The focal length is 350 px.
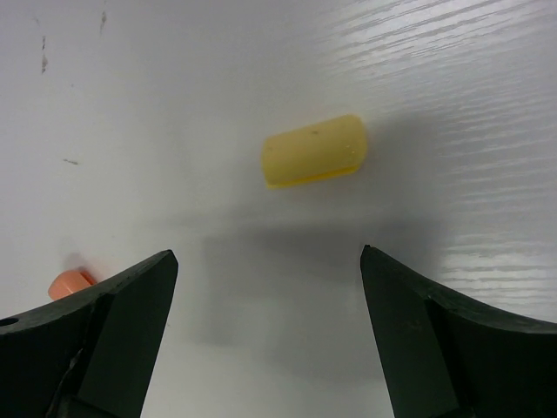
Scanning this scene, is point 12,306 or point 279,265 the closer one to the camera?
point 279,265

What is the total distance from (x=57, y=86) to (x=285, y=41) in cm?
12.5

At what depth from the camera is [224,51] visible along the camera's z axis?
0.484ft

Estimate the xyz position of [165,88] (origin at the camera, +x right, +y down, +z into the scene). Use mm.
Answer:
(-54, -58, 160)

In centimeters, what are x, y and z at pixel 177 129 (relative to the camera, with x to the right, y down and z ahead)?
(-4.9, -3.9, 16.5)

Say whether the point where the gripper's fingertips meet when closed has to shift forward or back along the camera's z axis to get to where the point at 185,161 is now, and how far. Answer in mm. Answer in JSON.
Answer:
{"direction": "forward", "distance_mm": 19}

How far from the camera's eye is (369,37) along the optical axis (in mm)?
130

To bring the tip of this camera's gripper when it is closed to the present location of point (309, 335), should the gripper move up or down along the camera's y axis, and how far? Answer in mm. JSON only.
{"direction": "down", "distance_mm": 45}

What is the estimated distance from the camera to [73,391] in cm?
7.5

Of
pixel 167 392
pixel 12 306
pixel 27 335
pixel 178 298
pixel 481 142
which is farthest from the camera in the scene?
pixel 12 306

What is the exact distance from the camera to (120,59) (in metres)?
0.163

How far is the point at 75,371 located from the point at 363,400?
15.1cm

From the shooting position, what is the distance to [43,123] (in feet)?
0.614

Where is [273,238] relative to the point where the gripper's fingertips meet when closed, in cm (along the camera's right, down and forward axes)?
(0.2, -0.6, 1.8)

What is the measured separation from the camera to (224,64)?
0.149m

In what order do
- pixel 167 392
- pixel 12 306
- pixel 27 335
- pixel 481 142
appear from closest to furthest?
1. pixel 27 335
2. pixel 481 142
3. pixel 167 392
4. pixel 12 306

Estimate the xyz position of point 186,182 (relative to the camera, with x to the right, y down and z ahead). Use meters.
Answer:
(-0.047, -0.015, 0.172)

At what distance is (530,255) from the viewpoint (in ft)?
0.445

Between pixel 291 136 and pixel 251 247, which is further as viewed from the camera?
pixel 251 247

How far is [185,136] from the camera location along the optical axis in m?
0.164

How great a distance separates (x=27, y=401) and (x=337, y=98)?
13.2cm

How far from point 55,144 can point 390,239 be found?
0.185 metres

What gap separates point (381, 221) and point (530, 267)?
0.200ft

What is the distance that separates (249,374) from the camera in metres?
0.197

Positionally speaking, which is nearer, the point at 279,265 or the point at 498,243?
the point at 498,243

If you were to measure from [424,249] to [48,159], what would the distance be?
20.5cm

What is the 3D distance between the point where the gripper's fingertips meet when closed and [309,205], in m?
0.030
